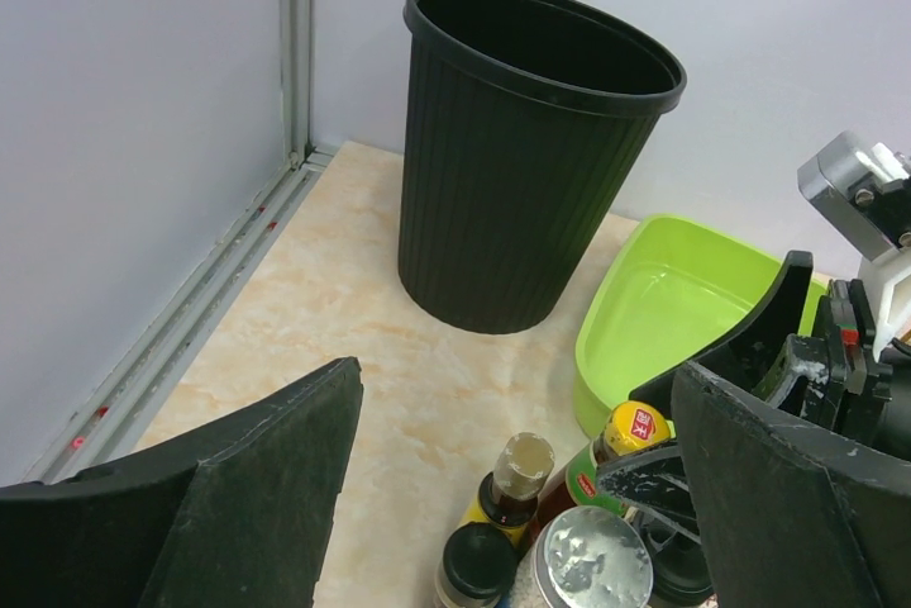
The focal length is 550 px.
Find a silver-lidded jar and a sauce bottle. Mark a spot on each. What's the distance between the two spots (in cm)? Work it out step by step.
Silver-lidded jar: at (586, 564), depth ≈ 26.1 cm
Sauce bottle: at (504, 506), depth ≈ 30.7 cm
Offset in the image plane ≈ 4.2 cm
Depth offset = 30.7 − 26.1 = 4.6 cm
Distance = √(offset in the image plane² + depth offset²) = √(4.2² + 4.6²) = 6.2 cm
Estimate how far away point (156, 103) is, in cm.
45.1
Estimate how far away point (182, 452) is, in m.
0.083
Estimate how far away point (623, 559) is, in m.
0.267
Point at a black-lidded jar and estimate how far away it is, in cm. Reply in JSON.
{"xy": [477, 566], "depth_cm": 29.0}
